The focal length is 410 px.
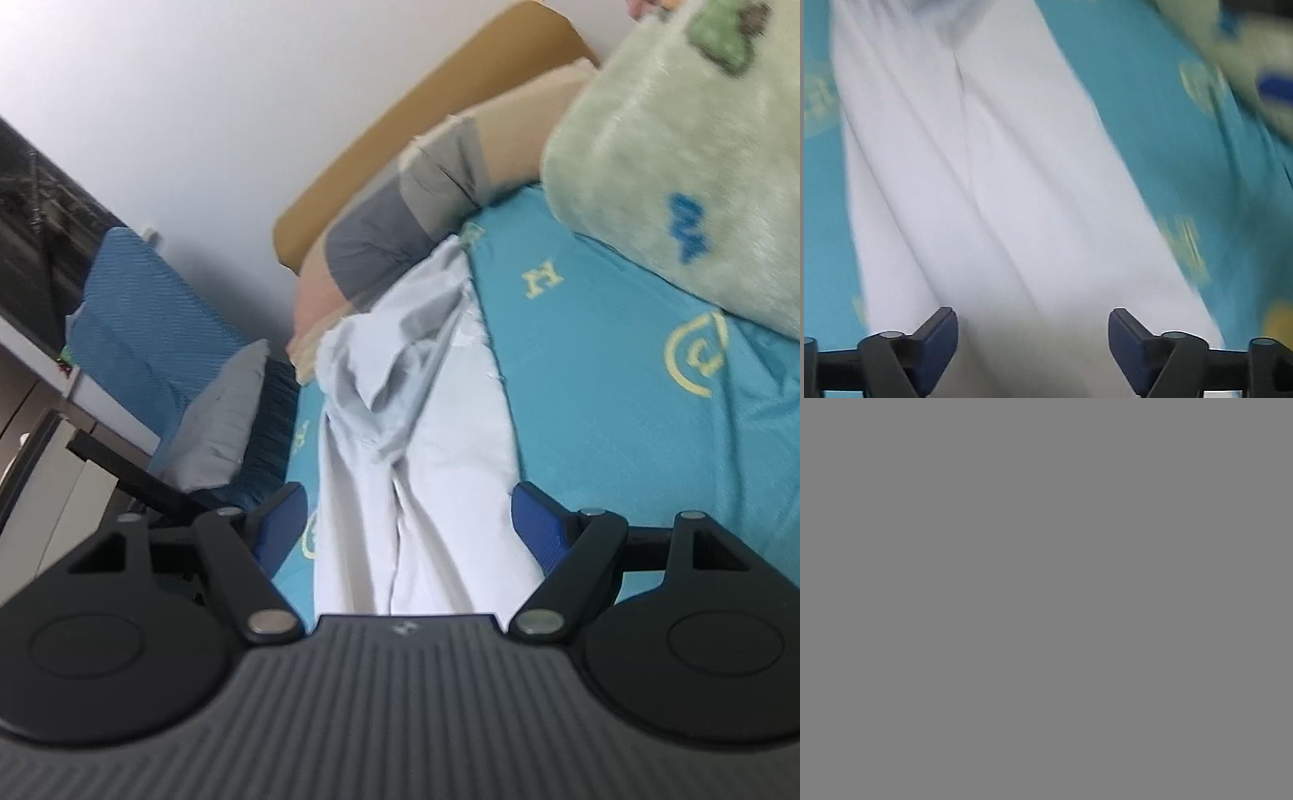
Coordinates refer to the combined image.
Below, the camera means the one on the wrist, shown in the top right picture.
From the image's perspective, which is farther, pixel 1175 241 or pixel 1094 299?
pixel 1175 241

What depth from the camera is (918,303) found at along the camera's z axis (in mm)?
233

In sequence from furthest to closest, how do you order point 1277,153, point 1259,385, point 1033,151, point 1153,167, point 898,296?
1. point 1277,153
2. point 1153,167
3. point 1033,151
4. point 898,296
5. point 1259,385

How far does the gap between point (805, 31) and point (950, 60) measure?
19.4cm

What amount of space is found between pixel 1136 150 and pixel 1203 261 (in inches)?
4.23

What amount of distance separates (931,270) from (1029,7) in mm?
302

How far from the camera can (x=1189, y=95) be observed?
0.40m

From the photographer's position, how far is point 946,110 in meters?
0.30

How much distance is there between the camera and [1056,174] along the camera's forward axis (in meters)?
0.28

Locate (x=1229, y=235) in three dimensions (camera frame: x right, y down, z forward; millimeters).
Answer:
(146, 28, 305)

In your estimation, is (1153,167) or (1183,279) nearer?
(1183,279)

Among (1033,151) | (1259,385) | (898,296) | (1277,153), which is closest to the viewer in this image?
(1259,385)

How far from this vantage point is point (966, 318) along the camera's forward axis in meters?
0.23

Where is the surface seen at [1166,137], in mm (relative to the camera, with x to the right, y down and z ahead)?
(105, -55, 351)

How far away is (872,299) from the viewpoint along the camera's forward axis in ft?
0.76

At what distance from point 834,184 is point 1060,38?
264 millimetres

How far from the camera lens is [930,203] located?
258 mm

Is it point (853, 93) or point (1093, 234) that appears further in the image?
point (853, 93)

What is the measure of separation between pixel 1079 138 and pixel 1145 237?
88mm

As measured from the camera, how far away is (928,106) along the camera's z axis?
29.9cm

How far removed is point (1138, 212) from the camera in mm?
281

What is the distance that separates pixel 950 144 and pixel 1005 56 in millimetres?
112

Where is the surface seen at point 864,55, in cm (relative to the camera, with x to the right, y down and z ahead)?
(-16.0, -12.8, 31.6)
